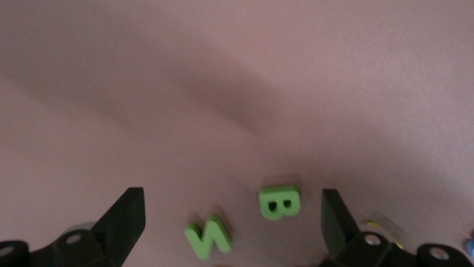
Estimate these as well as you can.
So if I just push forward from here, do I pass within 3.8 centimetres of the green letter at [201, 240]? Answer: nope
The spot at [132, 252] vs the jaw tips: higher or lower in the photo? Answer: lower
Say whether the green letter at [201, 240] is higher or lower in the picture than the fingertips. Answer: lower
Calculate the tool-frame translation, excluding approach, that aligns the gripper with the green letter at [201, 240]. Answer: 3.1 centimetres left / 6.8 centimetres down
